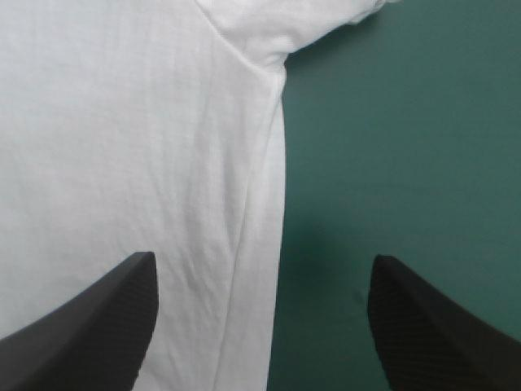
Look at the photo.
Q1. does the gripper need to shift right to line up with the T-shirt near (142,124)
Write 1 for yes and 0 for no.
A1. 0

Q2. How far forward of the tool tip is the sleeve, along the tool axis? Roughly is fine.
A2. 8 cm

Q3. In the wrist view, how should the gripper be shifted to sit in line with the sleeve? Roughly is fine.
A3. right: 0 cm, then up: 7 cm

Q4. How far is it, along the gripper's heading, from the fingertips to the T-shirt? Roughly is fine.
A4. 6 cm

